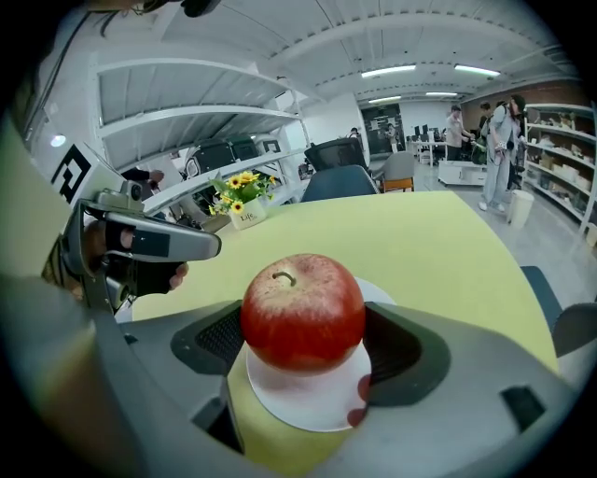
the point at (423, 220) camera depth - 22.3 centimeters
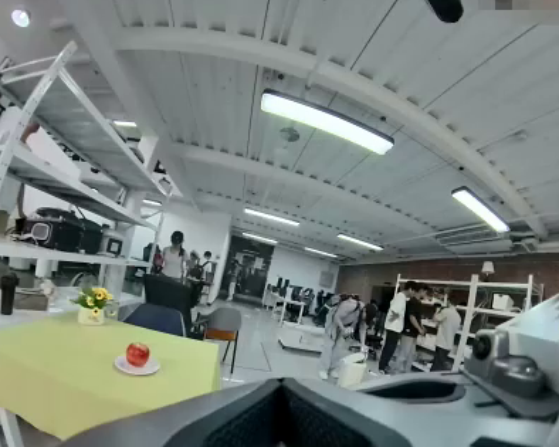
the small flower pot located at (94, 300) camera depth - 71.6 centimeters
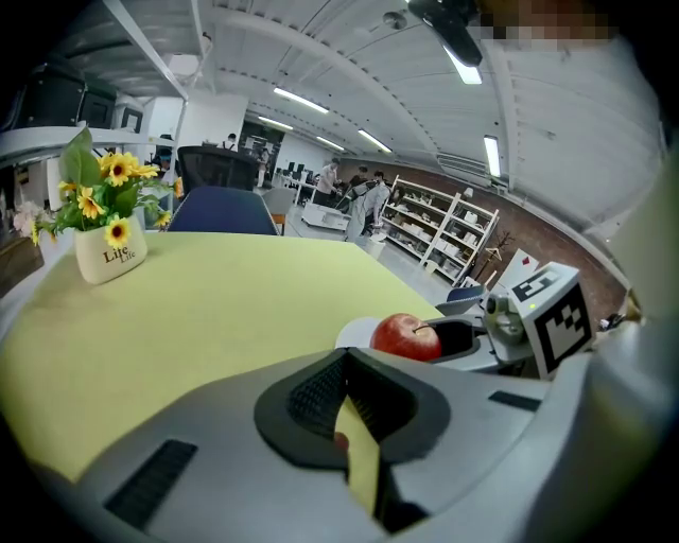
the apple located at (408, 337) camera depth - 13.5 centimeters
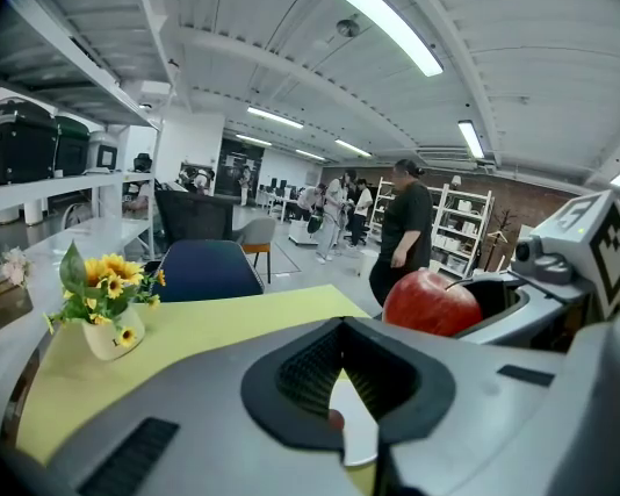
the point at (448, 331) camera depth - 8.4 centimeters
